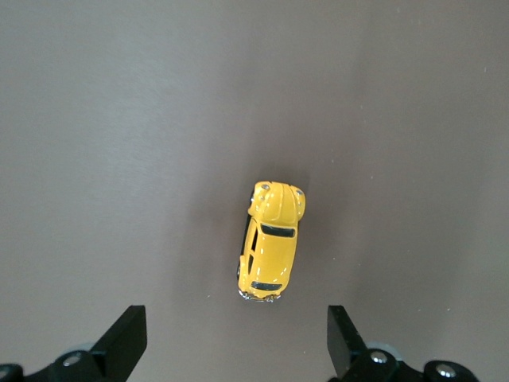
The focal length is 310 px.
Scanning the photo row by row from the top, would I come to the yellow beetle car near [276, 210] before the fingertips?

Yes

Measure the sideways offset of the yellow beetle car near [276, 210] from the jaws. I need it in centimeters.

Right 2.6 cm

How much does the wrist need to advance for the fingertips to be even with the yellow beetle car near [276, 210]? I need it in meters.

0.100 m

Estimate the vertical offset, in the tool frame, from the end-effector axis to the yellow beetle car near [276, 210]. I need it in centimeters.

Up 4.0 cm

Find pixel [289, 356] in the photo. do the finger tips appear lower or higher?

Higher

